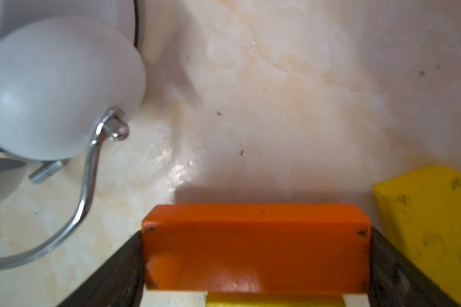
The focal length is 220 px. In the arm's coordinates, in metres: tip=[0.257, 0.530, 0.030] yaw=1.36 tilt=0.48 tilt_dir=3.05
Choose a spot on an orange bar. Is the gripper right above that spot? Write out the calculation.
Orange bar: at (254, 254)
Going straight down, the gripper lands at: (247, 247)
Gap right in the image ≈ 0.003 m
Gap up in the image ≈ 0.003 m
Image right, in the arm's axes = (cos(yaw), sin(yaw)) = (cos(1.36), sin(1.36)) = (0.209, 0.978)
Image up, in the arm's axes = (-sin(yaw), cos(yaw)) = (-0.978, 0.209)
Move = gap right * image right + gap up * image up = 0.003 * (0.209, 0.978) + 0.003 * (-0.978, 0.209) = (-0.002, 0.004) m
Goal = tip + move = (0.257, 0.530) + (-0.002, 0.004) = (0.255, 0.534) m
Length of the move = sqrt((-0.002)^2 + 0.004^2) = 0.004 m
Lined up (within 0.02 m)? 0.004 < 0.02, so yes
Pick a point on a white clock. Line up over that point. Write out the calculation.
White clock: at (50, 80)
Going straight down, the gripper lands at: (247, 247)
Gap right in the image ≈ -0.051 m
Gap up in the image ≈ 0.060 m
Image right, in the arm's axes = (cos(yaw), sin(yaw)) = (cos(1.36), sin(1.36)) = (0.209, 0.978)
Image up, in the arm's axes = (-sin(yaw), cos(yaw)) = (-0.978, 0.209)
Move = gap right * image right + gap up * image up = -0.051 * (0.209, 0.978) + 0.060 * (-0.978, 0.209) = (-0.069, -0.037) m
Goal = tip + move = (0.257, 0.530) + (-0.069, -0.037) = (0.188, 0.493) m
Length of the move = sqrt((-0.069)^2 + (-0.037)^2) = 0.078 m
Already lined up (within 0.02 m)? 0.078 >= 0.02, so no
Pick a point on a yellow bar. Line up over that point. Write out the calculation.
Yellow bar: at (431, 233)
Going straight down, the gripper lands at: (247, 247)
Gap right in the image ≈ 0.073 m
Gap up in the image ≈ 0.009 m
Image right, in the arm's axes = (cos(yaw), sin(yaw)) = (cos(1.36), sin(1.36)) = (0.209, 0.978)
Image up, in the arm's axes = (-sin(yaw), cos(yaw)) = (-0.978, 0.209)
Move = gap right * image right + gap up * image up = 0.073 * (0.209, 0.978) + 0.009 * (-0.978, 0.209) = (0.006, 0.073) m
Goal = tip + move = (0.257, 0.530) + (0.006, 0.073) = (0.263, 0.603) m
Length of the move = sqrt(0.006^2 + 0.073^2) = 0.073 m
Already lined up (within 0.02 m)? 0.073 >= 0.02, so no
